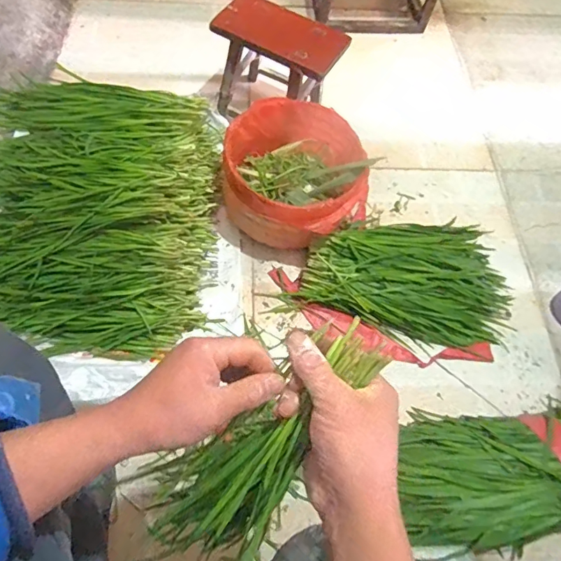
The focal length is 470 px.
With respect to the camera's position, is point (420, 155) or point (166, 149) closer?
point (166, 149)

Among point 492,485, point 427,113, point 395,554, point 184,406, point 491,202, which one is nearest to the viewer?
point 395,554

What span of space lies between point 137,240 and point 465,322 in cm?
66.4

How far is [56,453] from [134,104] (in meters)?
0.940

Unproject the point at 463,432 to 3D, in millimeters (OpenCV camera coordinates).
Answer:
(303, 252, 844)

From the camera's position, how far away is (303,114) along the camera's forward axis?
3.302ft

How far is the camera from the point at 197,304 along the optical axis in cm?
93.9

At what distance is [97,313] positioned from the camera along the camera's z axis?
33.83 inches

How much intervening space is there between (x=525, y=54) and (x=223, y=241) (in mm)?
1055

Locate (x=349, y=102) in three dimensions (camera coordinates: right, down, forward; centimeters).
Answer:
(17.9, -46.7, 121.3)

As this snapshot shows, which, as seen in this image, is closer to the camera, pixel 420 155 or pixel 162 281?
pixel 162 281

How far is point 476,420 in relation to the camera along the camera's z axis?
870 millimetres

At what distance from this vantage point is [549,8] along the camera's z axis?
1.464 metres

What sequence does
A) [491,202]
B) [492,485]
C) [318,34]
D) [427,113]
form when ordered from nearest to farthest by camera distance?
[492,485]
[318,34]
[491,202]
[427,113]

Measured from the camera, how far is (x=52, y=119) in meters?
1.060

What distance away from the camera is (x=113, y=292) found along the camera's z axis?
865 mm

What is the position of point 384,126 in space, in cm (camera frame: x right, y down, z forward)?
(26.5, -39.6, 120.4)

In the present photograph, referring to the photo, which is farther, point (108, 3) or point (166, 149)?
point (108, 3)

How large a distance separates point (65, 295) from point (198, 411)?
600 mm

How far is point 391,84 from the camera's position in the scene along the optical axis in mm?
1264

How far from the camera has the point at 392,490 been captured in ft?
1.131

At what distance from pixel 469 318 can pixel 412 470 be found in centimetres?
33.3

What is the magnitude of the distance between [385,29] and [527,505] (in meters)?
1.206
